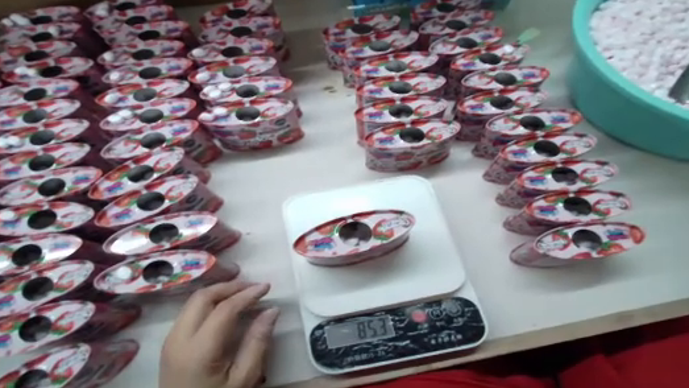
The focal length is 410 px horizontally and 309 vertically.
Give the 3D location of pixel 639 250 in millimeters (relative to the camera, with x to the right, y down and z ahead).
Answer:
(285, 71, 380)

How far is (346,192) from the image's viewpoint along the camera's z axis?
38.6 cm

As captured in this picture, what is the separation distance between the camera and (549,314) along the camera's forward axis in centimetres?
35.2

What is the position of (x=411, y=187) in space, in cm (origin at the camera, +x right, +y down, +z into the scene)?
(6.4, -0.8, 37.8)

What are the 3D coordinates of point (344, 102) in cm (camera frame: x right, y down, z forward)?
(0.2, -14.0, 47.2)

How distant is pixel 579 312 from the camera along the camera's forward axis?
1.165 ft

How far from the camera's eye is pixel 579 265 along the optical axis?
1.224 feet

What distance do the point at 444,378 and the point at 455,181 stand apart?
0.761 feet

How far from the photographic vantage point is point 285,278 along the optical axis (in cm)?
38.2

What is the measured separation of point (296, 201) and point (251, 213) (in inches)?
2.47

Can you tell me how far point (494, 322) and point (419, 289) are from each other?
0.262 ft

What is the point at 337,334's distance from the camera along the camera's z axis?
1.119 ft

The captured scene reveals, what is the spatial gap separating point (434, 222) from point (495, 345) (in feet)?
0.476

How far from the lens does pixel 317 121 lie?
18.40 inches

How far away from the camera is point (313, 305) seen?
34.7 cm

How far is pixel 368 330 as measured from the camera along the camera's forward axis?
0.340 metres

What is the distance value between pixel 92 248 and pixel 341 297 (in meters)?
0.223
